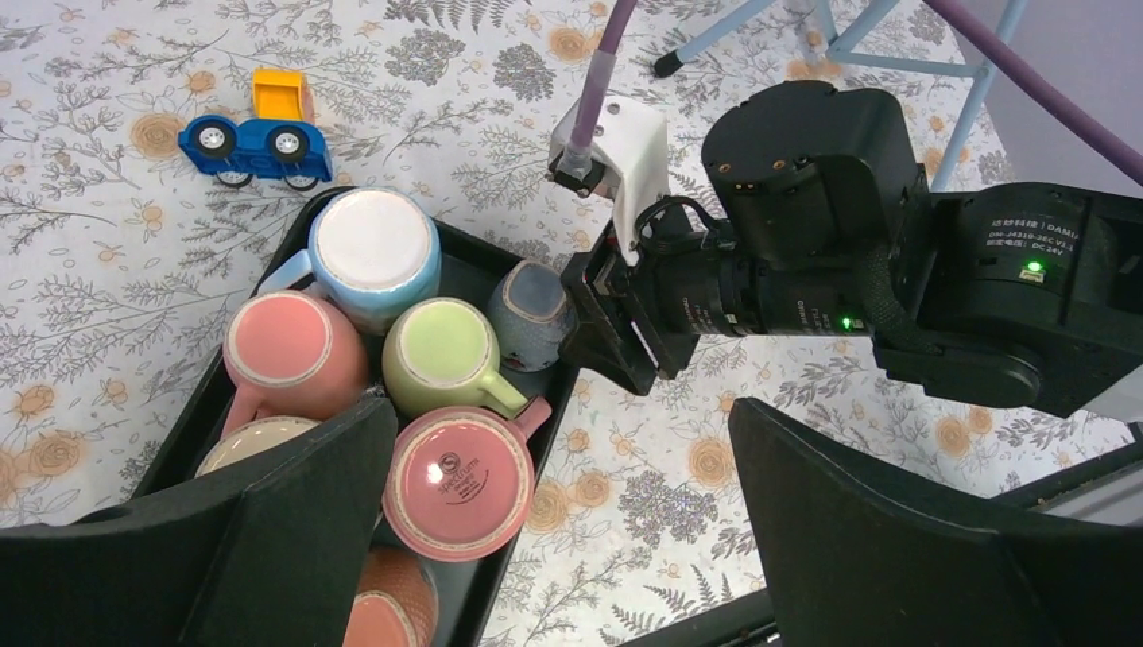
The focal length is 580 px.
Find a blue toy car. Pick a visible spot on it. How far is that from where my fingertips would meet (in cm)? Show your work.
Where the fingertips would meet: pixel (565, 403), depth: about 14.9 cm
Blue toy car: pixel (271, 148), depth: about 40.6 cm
Ahead = object depth - fingertip depth = 40.6 - 14.9 = 25.7 cm
Right of the fingertips: about -21.1 cm
Down from the fingertips: about -14.6 cm
Straight-line distance = sqrt(ahead^2 + right^2 + down^2) = sqrt(25.7^2 + (-21.1)^2 + (-14.6)^2) = 36.3 cm
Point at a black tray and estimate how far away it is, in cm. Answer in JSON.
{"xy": [477, 263], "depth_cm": 47.7}
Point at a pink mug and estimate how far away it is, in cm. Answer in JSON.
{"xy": [295, 360], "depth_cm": 33.0}
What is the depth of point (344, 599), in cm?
11.5
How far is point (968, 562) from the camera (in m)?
0.061
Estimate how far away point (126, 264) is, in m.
0.415
